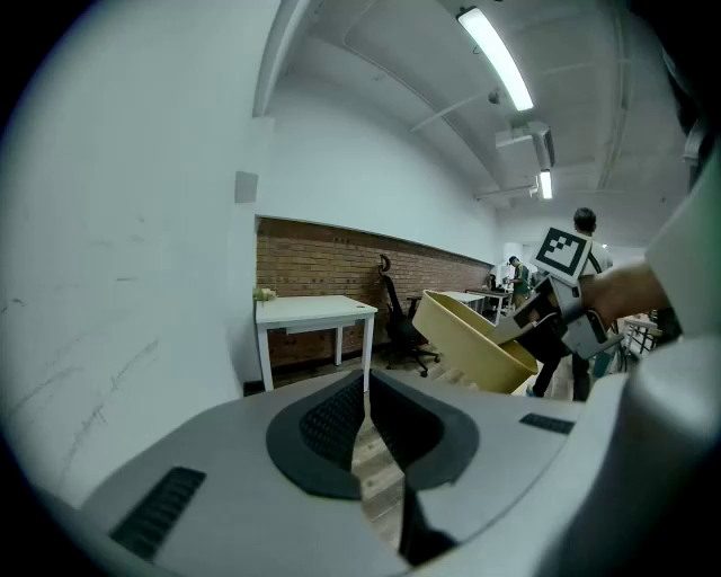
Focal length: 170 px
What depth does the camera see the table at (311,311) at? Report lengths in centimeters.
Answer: 106.5
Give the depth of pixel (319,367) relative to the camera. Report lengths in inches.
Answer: 64.0
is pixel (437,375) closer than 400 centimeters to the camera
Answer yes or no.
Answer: Yes.
